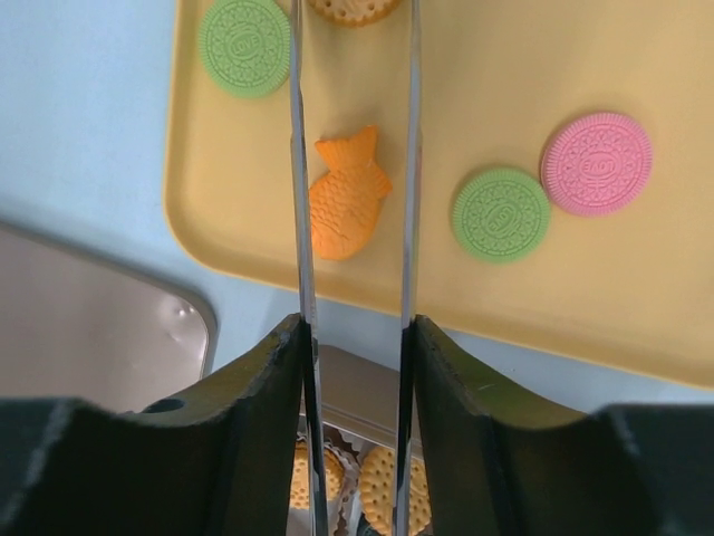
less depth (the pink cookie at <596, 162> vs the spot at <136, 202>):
pink cookie at <596, 162>
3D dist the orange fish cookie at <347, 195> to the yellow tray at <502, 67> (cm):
8.7
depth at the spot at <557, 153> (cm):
18.9
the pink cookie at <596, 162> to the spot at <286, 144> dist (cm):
14.0
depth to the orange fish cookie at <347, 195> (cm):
19.7
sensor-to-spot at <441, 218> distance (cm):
20.9
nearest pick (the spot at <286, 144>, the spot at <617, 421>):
spot at <617, 421>
